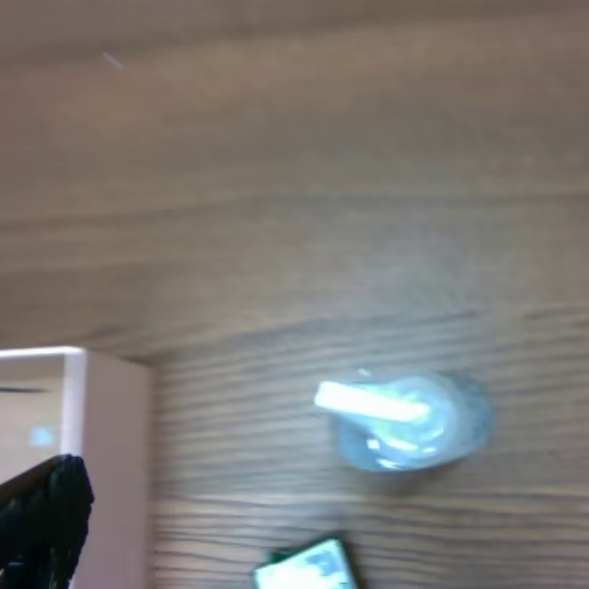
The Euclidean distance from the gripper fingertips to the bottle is 110 mm.
